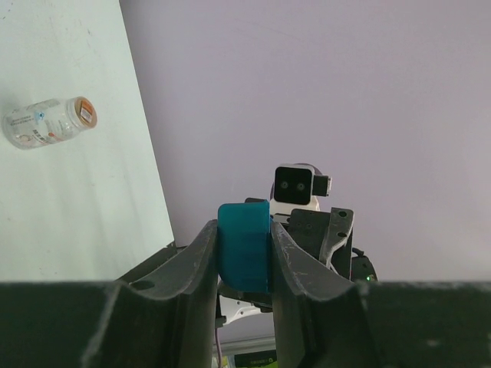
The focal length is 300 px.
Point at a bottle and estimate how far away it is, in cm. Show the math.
Pixel: (55, 120)
Edges: (44, 101), (55, 142)
Apparent span = sqrt((55 - 44)^2 + (142 - 101)^2) = 42 px
Real span: about 4.9 cm
Distance from the camera = focal length * real span / apparent span = 300 * 4.9 / 42 = 35.0 cm
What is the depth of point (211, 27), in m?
0.79
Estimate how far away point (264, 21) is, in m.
0.77
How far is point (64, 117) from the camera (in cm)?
34.9
